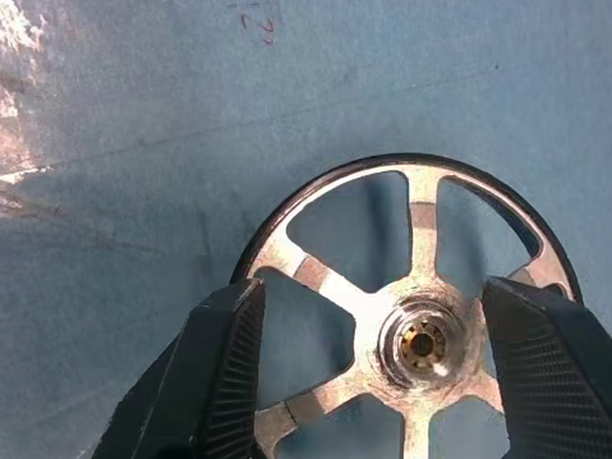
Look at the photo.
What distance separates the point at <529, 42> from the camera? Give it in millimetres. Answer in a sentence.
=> The estimated depth of the point at <529, 42> from the camera is 173 mm.
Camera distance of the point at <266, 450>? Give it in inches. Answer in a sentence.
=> The camera is separated from the point at <266, 450> by 4.0 in.
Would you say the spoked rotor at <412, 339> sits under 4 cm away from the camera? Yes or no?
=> No
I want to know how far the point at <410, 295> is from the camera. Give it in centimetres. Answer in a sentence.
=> The estimated depth of the point at <410, 295> from the camera is 10.7 cm.
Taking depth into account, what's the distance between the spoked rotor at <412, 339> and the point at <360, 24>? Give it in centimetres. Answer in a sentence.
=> The point at <360, 24> lies at a distance from the spoked rotor at <412, 339> of about 8.7 cm.
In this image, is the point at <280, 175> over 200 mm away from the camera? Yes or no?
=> No
